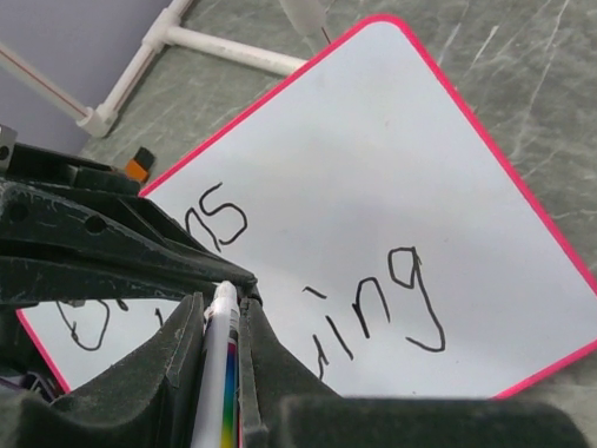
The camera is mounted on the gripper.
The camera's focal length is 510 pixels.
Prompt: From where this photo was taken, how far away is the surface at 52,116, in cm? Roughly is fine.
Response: 77 centimetres.

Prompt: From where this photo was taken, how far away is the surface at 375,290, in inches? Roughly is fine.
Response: 16 inches.

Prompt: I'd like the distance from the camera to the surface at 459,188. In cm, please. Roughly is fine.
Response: 40 centimetres.

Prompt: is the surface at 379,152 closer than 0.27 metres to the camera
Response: No.

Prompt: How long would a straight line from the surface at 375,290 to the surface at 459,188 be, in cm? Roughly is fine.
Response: 10 centimetres.

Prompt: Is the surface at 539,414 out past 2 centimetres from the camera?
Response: Yes.

